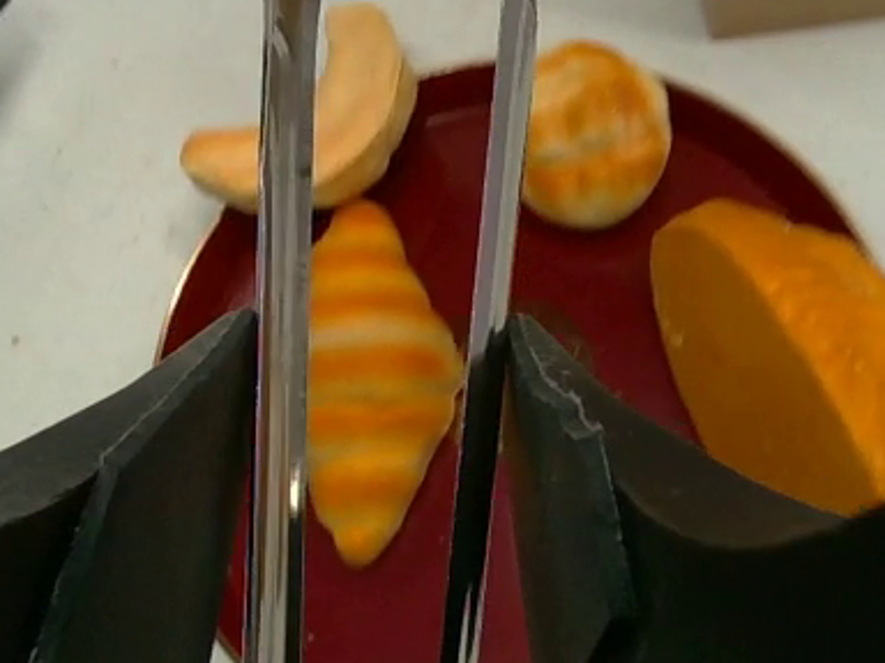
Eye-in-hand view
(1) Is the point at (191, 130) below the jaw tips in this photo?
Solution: no
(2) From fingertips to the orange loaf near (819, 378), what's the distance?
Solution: 7.0 in
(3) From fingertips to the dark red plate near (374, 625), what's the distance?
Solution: 9.4 in
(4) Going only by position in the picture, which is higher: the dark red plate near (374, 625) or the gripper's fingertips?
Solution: the gripper's fingertips
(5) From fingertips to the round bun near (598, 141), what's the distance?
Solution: 9.6 in
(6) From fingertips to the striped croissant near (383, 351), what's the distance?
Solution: 7.8 in
